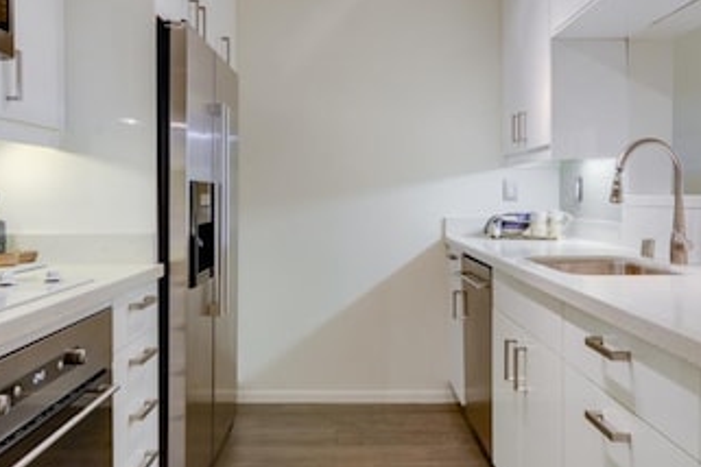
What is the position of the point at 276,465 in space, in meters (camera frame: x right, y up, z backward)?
(-0.31, -0.96, -2.58)

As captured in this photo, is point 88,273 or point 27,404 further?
point 88,273

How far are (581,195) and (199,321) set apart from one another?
76.7 inches

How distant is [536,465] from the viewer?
183 centimetres

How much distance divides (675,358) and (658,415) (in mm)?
131

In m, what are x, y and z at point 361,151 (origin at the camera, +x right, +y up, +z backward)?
(0.06, 0.46, -3.30)

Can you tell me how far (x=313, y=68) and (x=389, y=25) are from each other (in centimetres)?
49

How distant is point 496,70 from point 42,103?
233 centimetres

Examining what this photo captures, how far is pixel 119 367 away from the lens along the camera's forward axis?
171cm

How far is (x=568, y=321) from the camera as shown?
1540 millimetres

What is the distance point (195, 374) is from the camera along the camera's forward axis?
2193 mm

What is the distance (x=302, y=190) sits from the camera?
3316 mm

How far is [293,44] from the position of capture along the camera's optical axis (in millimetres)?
3271

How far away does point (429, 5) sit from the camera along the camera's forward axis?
3.26 metres

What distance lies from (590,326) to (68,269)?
1494 millimetres

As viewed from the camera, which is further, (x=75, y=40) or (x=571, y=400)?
(x=75, y=40)

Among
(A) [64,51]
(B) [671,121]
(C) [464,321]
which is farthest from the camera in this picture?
(C) [464,321]

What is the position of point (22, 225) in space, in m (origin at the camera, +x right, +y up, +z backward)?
(-1.07, 0.03, -1.98)

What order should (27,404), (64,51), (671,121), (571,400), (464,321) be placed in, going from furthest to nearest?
(464,321)
(671,121)
(64,51)
(571,400)
(27,404)

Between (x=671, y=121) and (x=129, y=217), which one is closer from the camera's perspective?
(x=129, y=217)

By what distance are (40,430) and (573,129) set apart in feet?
7.05

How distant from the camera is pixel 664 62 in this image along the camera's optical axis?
243 cm

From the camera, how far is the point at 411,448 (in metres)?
2.75
